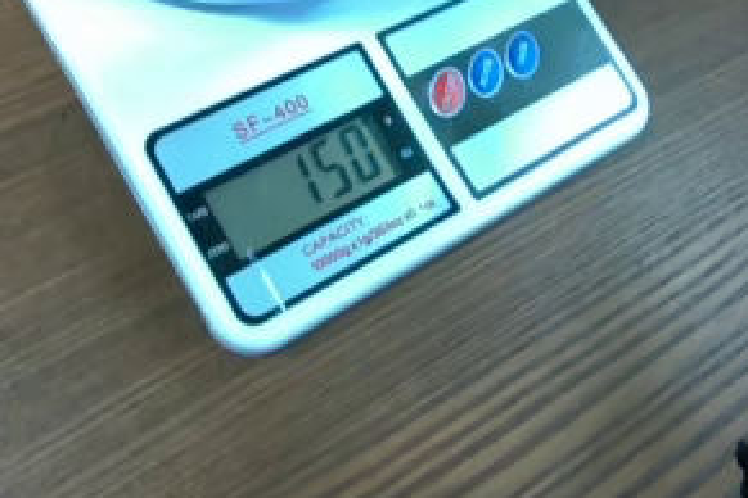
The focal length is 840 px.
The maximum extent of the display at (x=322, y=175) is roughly 5.0 centimetres.
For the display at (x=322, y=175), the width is 2.0 centimetres.
